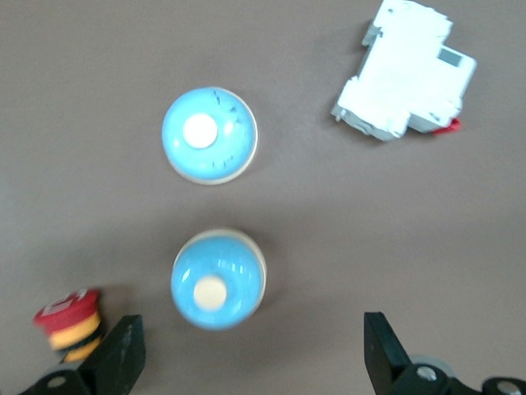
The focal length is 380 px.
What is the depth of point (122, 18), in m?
0.26
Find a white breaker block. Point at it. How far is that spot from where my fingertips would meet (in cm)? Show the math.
Where the fingertips would meet: at (253, 320), depth ~ 16.4 cm
White breaker block: at (410, 82), depth ~ 22.3 cm
Forward = object depth - fingertip depth = 22.3 - 16.4 = 5.9 cm
Right of the fingertips ~ 9.0 cm
Down from the fingertips ~ -12.0 cm
Straight-line distance = sqrt(forward**2 + right**2 + down**2) = sqrt(5.9**2 + 9.0**2 + (-12.0)**2) = 16.1 cm
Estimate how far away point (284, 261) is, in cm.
26.2
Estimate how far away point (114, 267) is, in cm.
26.3
